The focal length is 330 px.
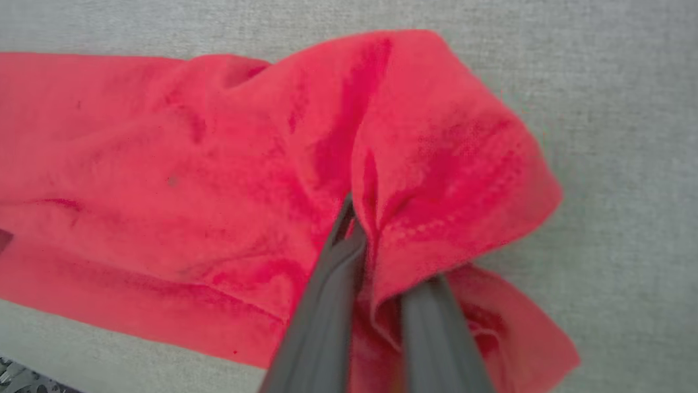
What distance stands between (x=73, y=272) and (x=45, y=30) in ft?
0.475

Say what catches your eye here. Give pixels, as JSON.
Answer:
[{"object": "garment", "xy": [414, 175]}]

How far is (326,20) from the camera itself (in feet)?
0.466

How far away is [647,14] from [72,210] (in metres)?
0.286

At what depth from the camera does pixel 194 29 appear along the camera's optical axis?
160mm

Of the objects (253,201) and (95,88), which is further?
(95,88)

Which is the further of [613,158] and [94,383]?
[94,383]

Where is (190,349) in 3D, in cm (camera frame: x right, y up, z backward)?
(-7.9, -7.6, -16.9)

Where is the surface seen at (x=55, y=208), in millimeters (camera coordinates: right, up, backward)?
(-162, -6, -184)

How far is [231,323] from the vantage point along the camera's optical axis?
0.161m

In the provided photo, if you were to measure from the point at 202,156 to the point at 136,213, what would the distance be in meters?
0.051

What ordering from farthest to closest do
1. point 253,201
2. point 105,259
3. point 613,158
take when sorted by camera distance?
point 105,259 > point 253,201 > point 613,158

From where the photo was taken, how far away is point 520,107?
121 mm

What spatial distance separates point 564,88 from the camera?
0.117m

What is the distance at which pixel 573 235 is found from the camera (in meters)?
0.117

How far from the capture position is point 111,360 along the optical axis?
18.6 cm

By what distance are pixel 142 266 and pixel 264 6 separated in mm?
140

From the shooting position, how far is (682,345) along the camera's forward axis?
0.356 ft
